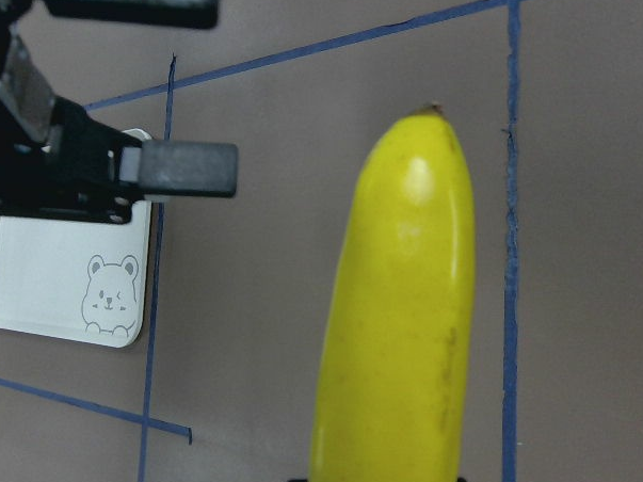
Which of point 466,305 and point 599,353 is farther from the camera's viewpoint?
point 599,353

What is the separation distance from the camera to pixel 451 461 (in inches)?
4.73

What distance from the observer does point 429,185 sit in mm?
125

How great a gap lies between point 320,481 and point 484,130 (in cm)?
33.4

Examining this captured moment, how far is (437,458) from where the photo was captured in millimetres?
117

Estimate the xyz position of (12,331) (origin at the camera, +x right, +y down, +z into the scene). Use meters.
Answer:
(-0.459, 0.134, 0.739)

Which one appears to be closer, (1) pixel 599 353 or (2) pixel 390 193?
(2) pixel 390 193

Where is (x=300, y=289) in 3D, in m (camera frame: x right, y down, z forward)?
(-0.020, 0.047, 0.474)

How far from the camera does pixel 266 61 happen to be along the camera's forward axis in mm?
526

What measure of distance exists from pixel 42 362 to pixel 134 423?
0.692ft

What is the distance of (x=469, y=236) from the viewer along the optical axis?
125 mm

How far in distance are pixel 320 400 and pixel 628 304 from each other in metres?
0.29

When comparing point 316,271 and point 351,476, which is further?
point 316,271

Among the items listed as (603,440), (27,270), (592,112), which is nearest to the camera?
(603,440)

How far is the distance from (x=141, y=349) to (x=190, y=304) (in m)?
0.10

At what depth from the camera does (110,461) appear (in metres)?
0.59

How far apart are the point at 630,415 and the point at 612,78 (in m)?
0.23

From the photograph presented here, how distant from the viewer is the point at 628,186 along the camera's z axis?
336 millimetres

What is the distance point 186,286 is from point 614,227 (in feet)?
1.39

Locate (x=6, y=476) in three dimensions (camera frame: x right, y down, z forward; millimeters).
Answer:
(-449, 336, 708)

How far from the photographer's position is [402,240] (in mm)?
122

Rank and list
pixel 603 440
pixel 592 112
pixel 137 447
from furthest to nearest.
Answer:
pixel 137 447 → pixel 592 112 → pixel 603 440

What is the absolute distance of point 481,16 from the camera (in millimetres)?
405
